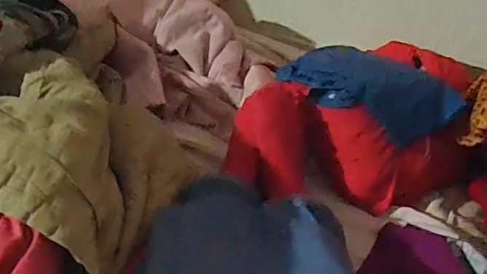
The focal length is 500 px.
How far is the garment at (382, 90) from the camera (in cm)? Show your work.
Edge pixels: (305, 54), (445, 126)
Physical size ≈ 26.4 cm
Size in the image = √((445 - 305)² + (126 - 54)²) = 157 px
Distance = focal length · physical size / size in the image = 500 · 26.4 / 157 = 84.1 cm
